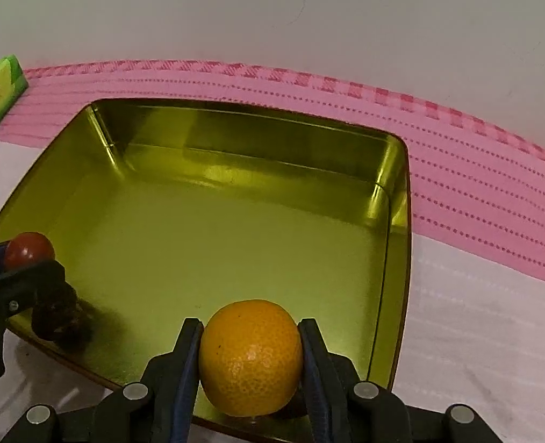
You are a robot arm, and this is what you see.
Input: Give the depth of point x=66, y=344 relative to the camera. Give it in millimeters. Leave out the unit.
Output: 163
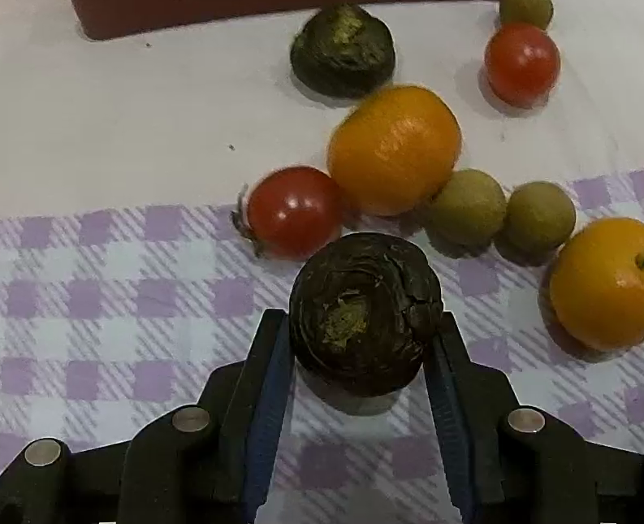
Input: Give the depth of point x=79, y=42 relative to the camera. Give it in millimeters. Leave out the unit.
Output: 200
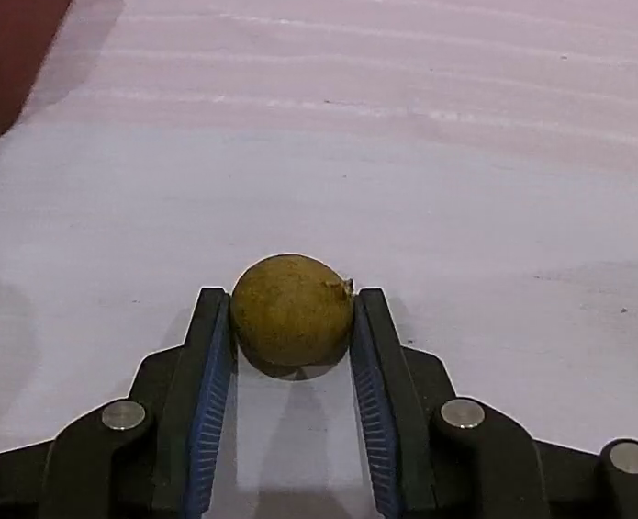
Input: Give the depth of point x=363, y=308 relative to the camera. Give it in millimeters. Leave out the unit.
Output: 114
